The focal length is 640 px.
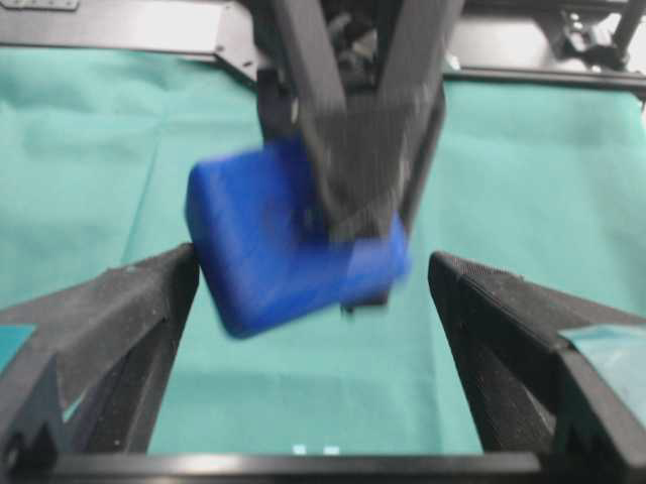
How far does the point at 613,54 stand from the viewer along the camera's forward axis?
70.1cm

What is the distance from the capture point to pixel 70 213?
522 millimetres

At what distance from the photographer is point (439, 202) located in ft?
1.802

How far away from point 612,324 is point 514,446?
0.109ft

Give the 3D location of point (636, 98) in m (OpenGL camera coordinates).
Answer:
(0.334, 0.144, -0.657)

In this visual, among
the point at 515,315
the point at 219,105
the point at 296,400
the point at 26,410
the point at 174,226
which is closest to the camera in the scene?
the point at 26,410

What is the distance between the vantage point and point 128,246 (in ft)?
1.649

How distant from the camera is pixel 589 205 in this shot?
556 mm

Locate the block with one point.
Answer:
[272,242]

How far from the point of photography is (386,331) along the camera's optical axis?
464 mm

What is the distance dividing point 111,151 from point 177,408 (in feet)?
0.842

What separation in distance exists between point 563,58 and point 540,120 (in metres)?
0.120

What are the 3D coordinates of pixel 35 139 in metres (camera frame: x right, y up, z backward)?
(-0.247, 0.089, -0.574)

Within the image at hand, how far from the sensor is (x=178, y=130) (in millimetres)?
590

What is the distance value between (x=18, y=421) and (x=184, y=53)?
60.9 cm

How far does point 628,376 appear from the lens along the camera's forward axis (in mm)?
91

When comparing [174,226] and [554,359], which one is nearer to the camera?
[554,359]

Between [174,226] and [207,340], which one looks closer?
[207,340]
